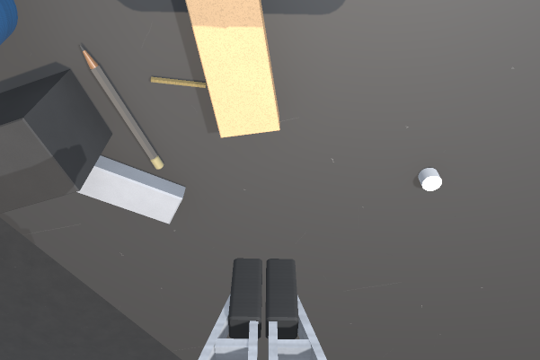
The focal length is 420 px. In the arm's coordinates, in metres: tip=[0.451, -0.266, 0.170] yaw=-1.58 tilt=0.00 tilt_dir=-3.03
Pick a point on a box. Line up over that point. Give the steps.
Box: pixel (234, 54)
Spot straight below the gripper: (267, 24)
Gap right in the image ≈ -0.022 m
Gap up in the image ≈ -0.012 m
Image right, in the arm's axes = (cos(yaw), sin(yaw)) = (cos(-1.58), sin(-1.58)) = (-0.009, -1.000)
Image up, in the arm's axes = (-sin(yaw), cos(yaw)) = (1.000, -0.009)
Move = gap right × image right + gap up × image up = -0.022 × (-0.009, -1.000) + (-0.012) × (1.000, -0.009) = (-0.012, 0.022) m
Target = tip + move = (0.451, -0.266) + (-0.012, 0.022) = (0.439, -0.244) m
Distance to move = √((-0.012)² + 0.022²) = 0.025 m
Lined up to begin with (within 0.02 m)? 0.025 ≥ 0.02, so no
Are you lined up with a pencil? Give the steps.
Pencil: pixel (122, 109)
Spot straight below the gripper: (267, 24)
Gap right in the image ≈ -0.108 m
Gap up in the image ≈ -0.064 m
Image right, in the arm's axes = (cos(yaw), sin(yaw)) = (cos(-1.58), sin(-1.58)) = (-0.009, -1.000)
Image up, in the arm's axes = (-sin(yaw), cos(yaw)) = (1.000, -0.009)
Move = gap right × image right + gap up × image up = -0.108 × (-0.009, -1.000) + (-0.064) × (1.000, -0.009) = (-0.063, 0.109) m
Target = tip + move = (0.451, -0.266) + (-0.063, 0.109) = (0.388, -0.157) m
Distance to move = √((-0.063)² + 0.109²) = 0.126 m
Lined up (within 0.02 m)? 0.126 ≥ 0.02, so no
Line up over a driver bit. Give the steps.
Driver bit: pixel (178, 82)
Spot straight below the gripper: (267, 24)
Gap right in the image ≈ -0.065 m
Gap up in the image ≈ -0.042 m
Image right, in the arm's axes = (cos(yaw), sin(yaw)) = (cos(-1.58), sin(-1.58)) = (-0.009, -1.000)
Image up, in the arm's axes = (-sin(yaw), cos(yaw)) = (1.000, -0.009)
Move = gap right × image right + gap up × image up = -0.065 × (-0.009, -1.000) + (-0.042) × (1.000, -0.009) = (-0.041, 0.065) m
Target = tip + move = (0.451, -0.266) + (-0.041, 0.065) = (0.410, -0.201) m
Distance to move = √((-0.041)² + 0.065²) = 0.077 m
Lined up to begin with (within 0.02 m)? 0.077 ≥ 0.02, so no
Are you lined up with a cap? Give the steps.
Cap: pixel (429, 179)
Spot straight below the gripper: (267, 24)
Gap right in the image ≈ 0.134 m
Gap up in the image ≈ -0.123 m
Image right, in the arm's axes = (cos(yaw), sin(yaw)) = (cos(-1.58), sin(-1.58)) = (-0.009, -1.000)
Image up, in the arm's axes = (-sin(yaw), cos(yaw)) = (1.000, -0.009)
Move = gap right × image right + gap up × image up = 0.134 × (-0.009, -1.000) + (-0.123) × (1.000, -0.009) = (-0.124, -0.133) m
Target = tip + move = (0.451, -0.266) + (-0.124, -0.133) = (0.327, -0.399) m
Distance to move = √((-0.124)² + (-0.133)²) = 0.182 m
Lined up (within 0.02 m)? 0.182 ≥ 0.02, so no
